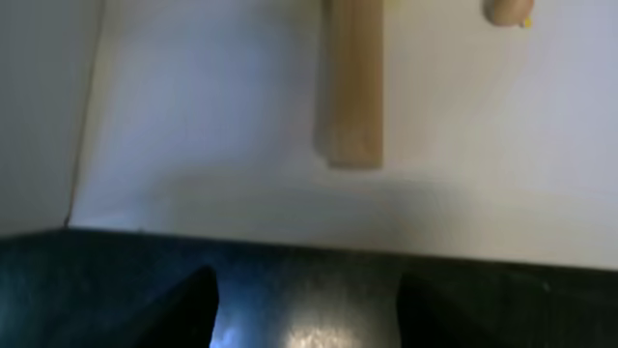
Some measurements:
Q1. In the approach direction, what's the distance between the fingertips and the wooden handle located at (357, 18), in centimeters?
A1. 2.9cm

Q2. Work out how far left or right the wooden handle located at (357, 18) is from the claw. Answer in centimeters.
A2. 1.4cm right

